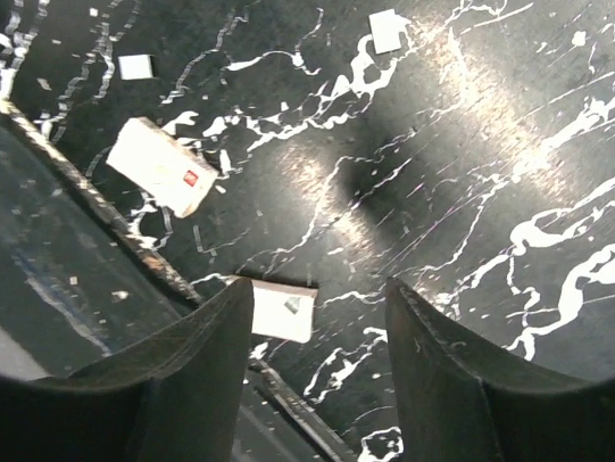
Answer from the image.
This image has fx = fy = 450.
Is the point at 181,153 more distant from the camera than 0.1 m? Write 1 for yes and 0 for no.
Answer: 1
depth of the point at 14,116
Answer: 0.284 m.
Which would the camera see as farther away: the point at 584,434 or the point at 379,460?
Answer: The point at 379,460.
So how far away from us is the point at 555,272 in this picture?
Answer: 0.244 m.
